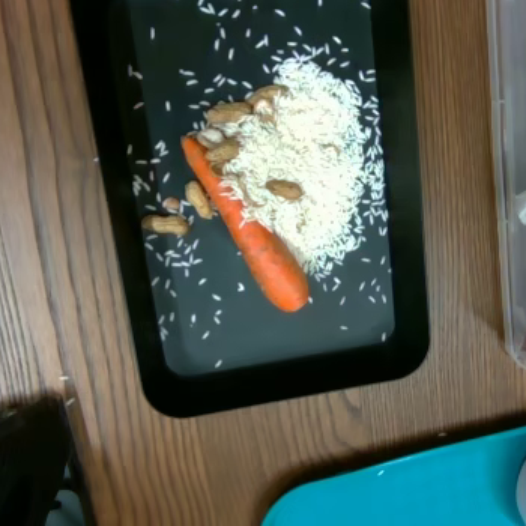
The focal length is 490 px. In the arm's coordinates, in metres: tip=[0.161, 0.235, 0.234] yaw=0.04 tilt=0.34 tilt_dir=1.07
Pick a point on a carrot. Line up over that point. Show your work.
Carrot: at (277, 272)
Where the gripper would land: (235, 249)
Error right in the picture ~ 0.026 m
Error up in the picture ~ -0.012 m
Picture right, in the arm's axes = (cos(yaw), sin(yaw)) = (cos(0.04), sin(0.04)) = (0.999, 0.040)
Picture up, in the arm's axes = (-sin(yaw), cos(yaw)) = (-0.040, 0.999)
Move = error right * picture right + error up * picture up = 0.026 * (0.999, 0.040) + (-0.012) * (-0.040, 0.999) = (0.026, -0.011) m
Goal = tip + move = (0.161, 0.235) + (0.026, -0.011) = (0.187, 0.224) m
Distance to move = sqrt(0.026**2 + (-0.011)**2) = 0.028 m
Lined up before the move (within 0.02 m)? 0.028 >= 0.02, so no
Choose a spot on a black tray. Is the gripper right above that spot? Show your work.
Black tray: at (274, 355)
Where the gripper would land: (235, 249)
Error right in the picture ~ 0.027 m
Error up in the picture ~ -0.076 m
Picture right, in the arm's axes = (cos(yaw), sin(yaw)) = (cos(0.04), sin(0.04)) = (0.999, 0.040)
Picture up, in the arm's axes = (-sin(yaw), cos(yaw)) = (-0.040, 0.999)
Move = error right * picture right + error up * picture up = 0.027 * (0.999, 0.040) + (-0.076) * (-0.040, 0.999) = (0.030, -0.075) m
Goal = tip + move = (0.161, 0.235) + (0.030, -0.075) = (0.191, 0.160) m
Distance to move = sqrt(0.030**2 + (-0.075)**2) = 0.081 m
Lined up (within 0.02 m)? 0.081 >= 0.02, so no
